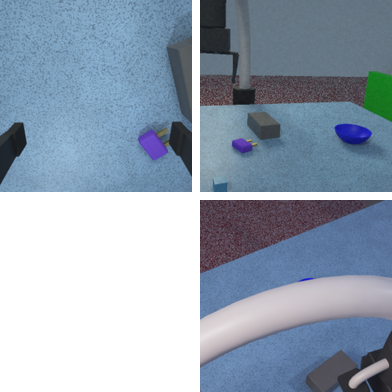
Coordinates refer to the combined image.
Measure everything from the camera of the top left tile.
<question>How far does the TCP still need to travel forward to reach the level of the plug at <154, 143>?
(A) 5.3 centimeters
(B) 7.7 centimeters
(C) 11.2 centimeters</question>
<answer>C</answer>
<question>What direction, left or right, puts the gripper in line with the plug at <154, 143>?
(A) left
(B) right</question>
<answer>B</answer>
